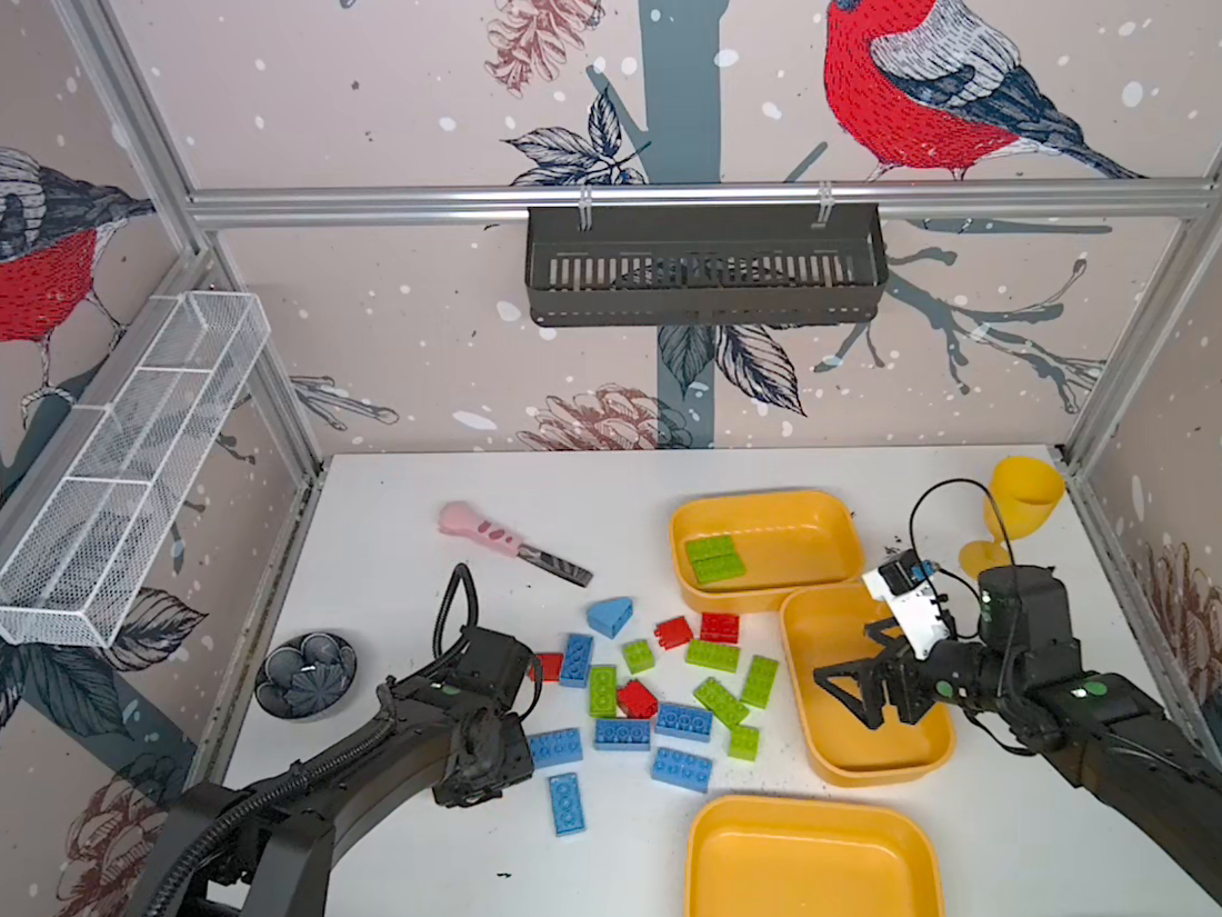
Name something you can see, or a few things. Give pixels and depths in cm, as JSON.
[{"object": "blue brick bottom vertical", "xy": [566, 795], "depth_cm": 89.9}, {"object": "red brick", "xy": [675, 634], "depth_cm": 104.9}, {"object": "red tall brick", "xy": [638, 704], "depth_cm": 95.7}, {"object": "green brick", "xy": [727, 659], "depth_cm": 100.7}, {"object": "green brick diagonal", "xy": [713, 694], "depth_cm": 98.2}, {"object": "green brick", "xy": [762, 674], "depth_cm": 100.2}]
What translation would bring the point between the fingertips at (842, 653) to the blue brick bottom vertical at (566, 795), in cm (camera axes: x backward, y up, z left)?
-7.6, -17.0, 29.0
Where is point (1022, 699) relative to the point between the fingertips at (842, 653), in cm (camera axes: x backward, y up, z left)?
19.3, -0.6, -9.5
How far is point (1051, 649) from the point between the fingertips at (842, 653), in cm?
22.2
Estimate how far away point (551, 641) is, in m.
1.04
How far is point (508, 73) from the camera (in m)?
0.89
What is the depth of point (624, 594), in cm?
107.5
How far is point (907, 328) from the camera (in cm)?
114.0
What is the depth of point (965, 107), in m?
0.92
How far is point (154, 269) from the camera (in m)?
0.96
